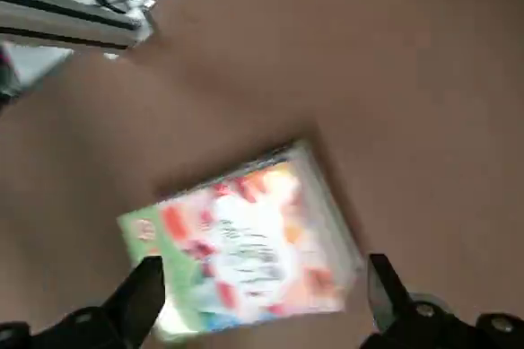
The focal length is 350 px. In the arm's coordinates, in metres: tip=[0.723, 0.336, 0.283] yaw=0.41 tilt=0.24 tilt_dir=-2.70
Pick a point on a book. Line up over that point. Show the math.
Book: pixel (256, 246)
Spot straight below the gripper: (336, 152)
Gap right in the picture ≈ -0.086 m
Gap up in the picture ≈ -0.103 m
Picture right, in the arm's axes = (cos(yaw), sin(yaw)) = (cos(0.41), sin(0.41)) = (0.917, 0.399)
Picture up, in the arm's axes = (-sin(yaw), cos(yaw)) = (-0.399, 0.917)
Move = gap right · picture right + gap up · picture up = -0.086 · (0.917, 0.399) + (-0.103) · (-0.399, 0.917) = (-0.038, -0.129) m
New position = tip + move = (0.723, 0.336) + (-0.038, -0.129) = (0.685, 0.207) m
Length of the move = √((-0.038)² + (-0.129)²) = 0.134 m
Lined up before the move (within 0.02 m)? 0.134 ≥ 0.02, so no
